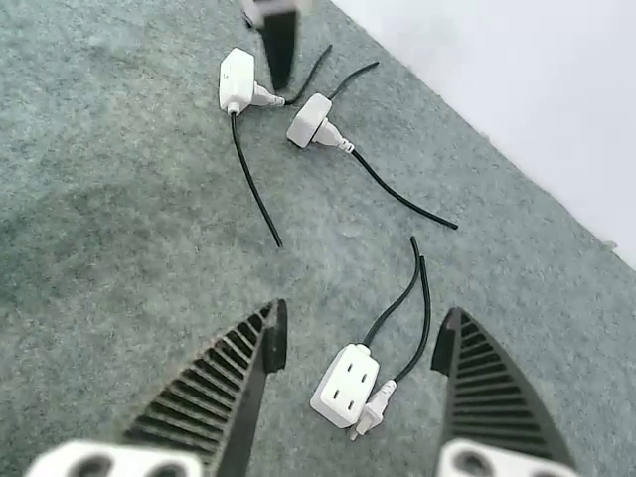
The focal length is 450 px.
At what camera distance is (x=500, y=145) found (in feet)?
1.75

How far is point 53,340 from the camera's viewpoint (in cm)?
25.9

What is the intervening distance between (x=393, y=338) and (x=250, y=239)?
133mm

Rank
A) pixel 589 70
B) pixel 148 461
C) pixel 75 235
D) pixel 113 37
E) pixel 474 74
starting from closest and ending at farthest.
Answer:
pixel 148 461, pixel 75 235, pixel 113 37, pixel 589 70, pixel 474 74

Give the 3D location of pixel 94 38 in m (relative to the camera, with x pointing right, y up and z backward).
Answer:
(-0.196, 0.170, -0.379)

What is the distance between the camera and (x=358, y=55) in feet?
1.69

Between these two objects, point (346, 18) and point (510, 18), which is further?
point (346, 18)

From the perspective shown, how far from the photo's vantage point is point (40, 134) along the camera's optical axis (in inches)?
12.50

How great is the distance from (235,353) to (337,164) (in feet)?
1.08

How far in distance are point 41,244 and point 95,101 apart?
0.13 m

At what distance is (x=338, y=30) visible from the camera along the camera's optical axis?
524mm

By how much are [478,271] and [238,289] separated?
22.8cm

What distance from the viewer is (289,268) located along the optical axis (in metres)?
0.34

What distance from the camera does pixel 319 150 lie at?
416mm

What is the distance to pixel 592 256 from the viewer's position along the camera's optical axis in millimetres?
502

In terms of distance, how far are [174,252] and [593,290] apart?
421 millimetres

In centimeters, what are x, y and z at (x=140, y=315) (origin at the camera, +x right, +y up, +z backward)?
(-11.8, -4.8, -28.4)

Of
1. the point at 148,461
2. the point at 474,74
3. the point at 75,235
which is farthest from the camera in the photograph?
the point at 474,74

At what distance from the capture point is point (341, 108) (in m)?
0.46

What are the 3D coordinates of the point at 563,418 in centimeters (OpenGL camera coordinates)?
(19.7, -15.0, -37.5)

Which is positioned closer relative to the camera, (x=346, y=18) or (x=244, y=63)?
(x=244, y=63)

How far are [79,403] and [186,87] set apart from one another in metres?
0.27
